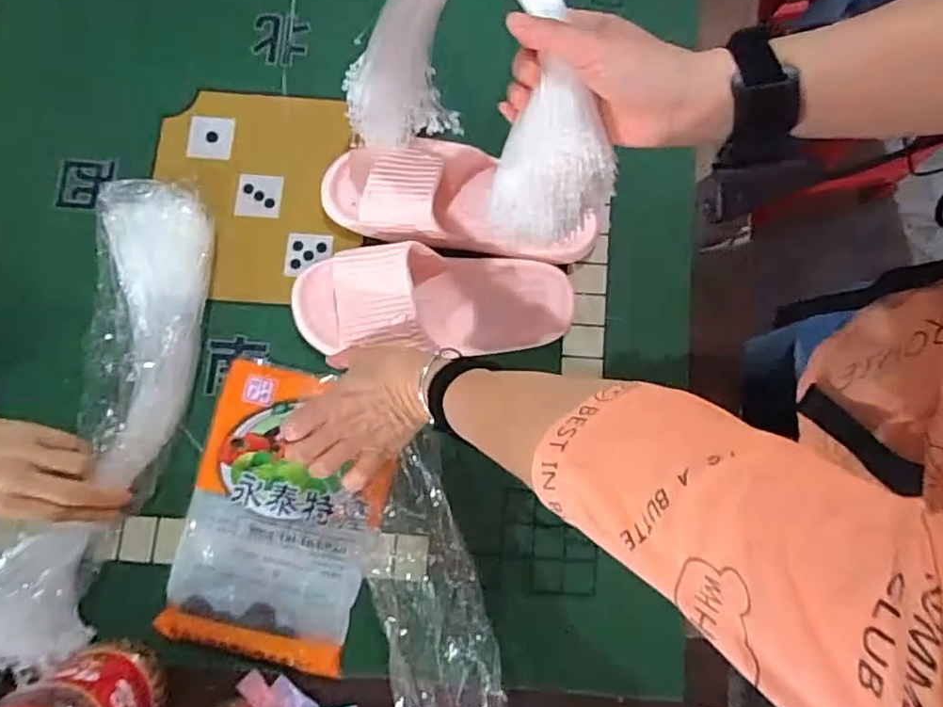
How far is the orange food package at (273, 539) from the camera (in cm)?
54.0
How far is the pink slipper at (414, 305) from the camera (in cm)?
55.2
